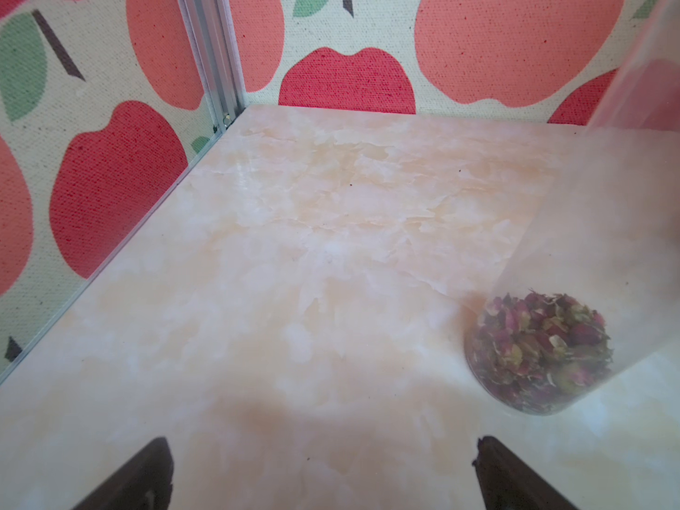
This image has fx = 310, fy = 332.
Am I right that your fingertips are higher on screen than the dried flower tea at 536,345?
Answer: No.
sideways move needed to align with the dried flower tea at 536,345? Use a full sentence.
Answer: The horizontal offset in the image from the tool tip to the dried flower tea at 536,345 is 83 millimeters to the right.
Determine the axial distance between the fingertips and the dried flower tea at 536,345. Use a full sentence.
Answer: The forward offset of the dried flower tea at 536,345 from the gripper's fingertips along the approach axis is 35 millimeters.
